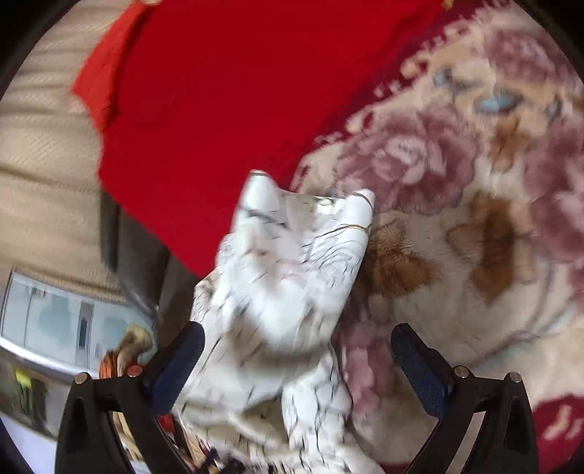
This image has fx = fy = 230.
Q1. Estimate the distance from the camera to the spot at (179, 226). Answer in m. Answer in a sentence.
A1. The camera is separated from the spot at (179, 226) by 0.465 metres.

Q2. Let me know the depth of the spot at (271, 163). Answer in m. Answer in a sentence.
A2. The spot at (271, 163) lies at roughly 0.351 metres from the camera.

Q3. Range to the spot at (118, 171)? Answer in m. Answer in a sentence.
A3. The estimated depth of the spot at (118, 171) from the camera is 0.428 metres.

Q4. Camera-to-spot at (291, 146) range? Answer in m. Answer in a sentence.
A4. The spot at (291, 146) has a depth from the camera of 0.323 metres.

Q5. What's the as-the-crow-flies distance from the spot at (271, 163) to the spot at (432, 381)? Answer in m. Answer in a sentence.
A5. From the spot at (271, 163) to the spot at (432, 381) it is 0.365 metres.

